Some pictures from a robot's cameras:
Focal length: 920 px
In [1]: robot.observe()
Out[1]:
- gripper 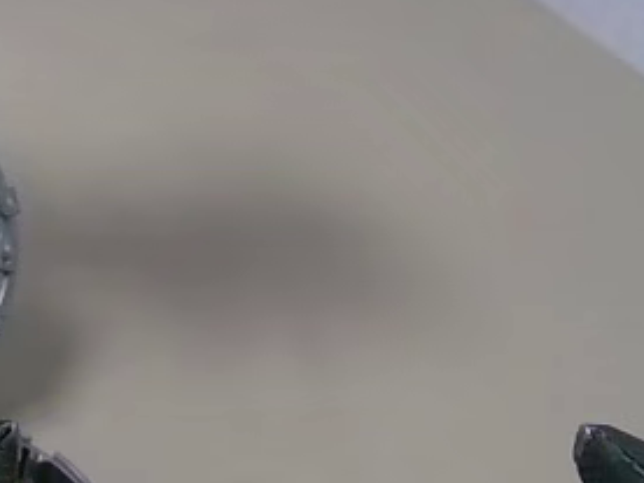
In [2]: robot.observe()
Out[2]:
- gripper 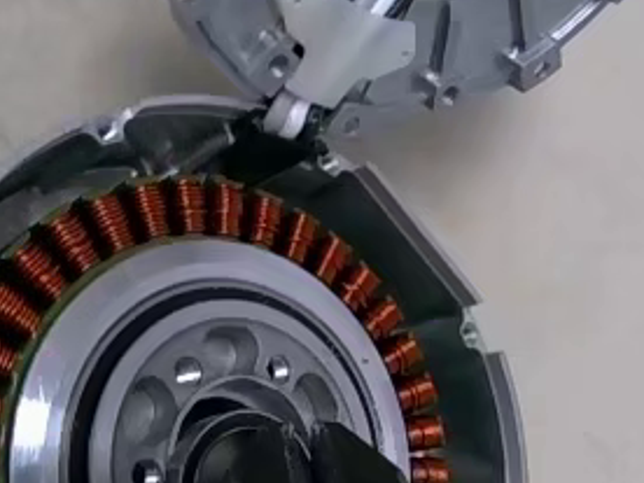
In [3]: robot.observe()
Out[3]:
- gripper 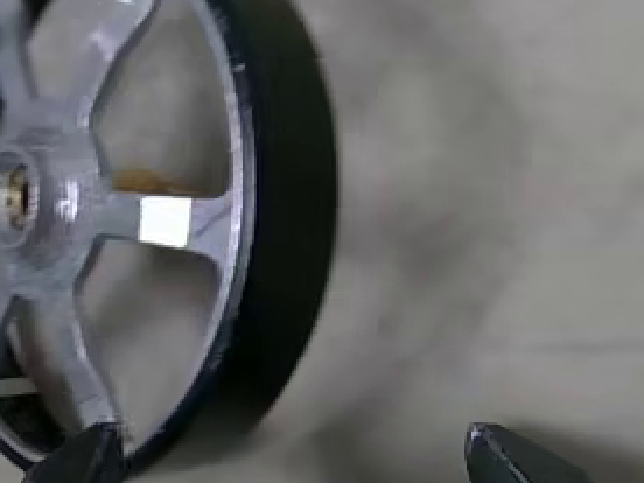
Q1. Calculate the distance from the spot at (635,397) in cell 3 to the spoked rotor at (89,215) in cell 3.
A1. 6.7 centimeters.

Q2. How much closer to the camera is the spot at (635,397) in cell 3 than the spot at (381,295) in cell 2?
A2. 3.4 centimeters.

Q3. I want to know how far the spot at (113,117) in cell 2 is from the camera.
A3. 10.7 centimeters.

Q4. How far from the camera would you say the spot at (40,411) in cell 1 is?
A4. 25.5 centimeters.

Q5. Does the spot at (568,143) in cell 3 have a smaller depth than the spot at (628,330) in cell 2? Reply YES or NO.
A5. YES.

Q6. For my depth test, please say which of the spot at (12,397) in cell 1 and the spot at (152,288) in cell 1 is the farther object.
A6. The spot at (152,288) in cell 1.

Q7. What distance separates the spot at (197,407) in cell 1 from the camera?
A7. 27.6 centimeters.

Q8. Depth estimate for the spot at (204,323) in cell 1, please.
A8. 31.0 centimeters.

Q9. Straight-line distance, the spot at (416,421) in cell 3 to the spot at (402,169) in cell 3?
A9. 3.3 centimeters.

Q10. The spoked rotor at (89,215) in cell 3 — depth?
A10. 11.6 centimeters.

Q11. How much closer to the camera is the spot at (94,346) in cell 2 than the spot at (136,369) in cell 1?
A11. 18.0 centimeters.

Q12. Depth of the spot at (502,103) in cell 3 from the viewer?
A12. 11.9 centimeters.

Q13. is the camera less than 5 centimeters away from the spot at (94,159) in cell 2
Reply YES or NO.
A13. NO.

